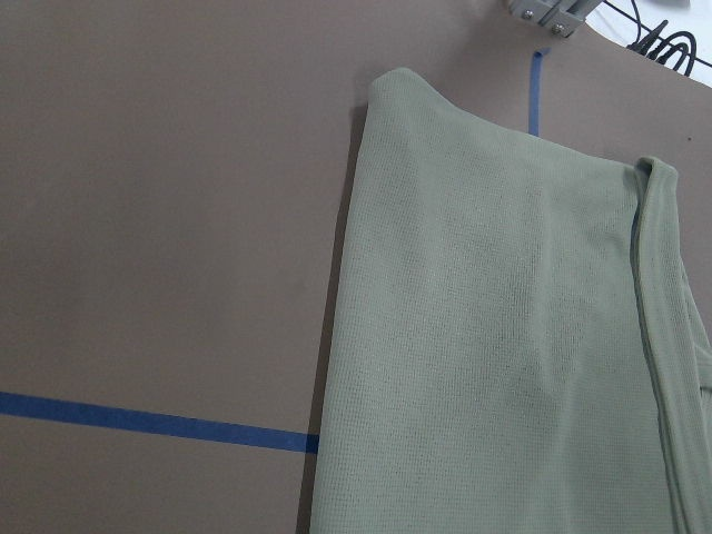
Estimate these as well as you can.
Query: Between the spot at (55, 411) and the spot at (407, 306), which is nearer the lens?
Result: The spot at (55, 411).
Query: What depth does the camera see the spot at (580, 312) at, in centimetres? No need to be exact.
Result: Around 39cm.
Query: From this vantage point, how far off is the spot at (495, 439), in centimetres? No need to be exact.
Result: Around 33cm.
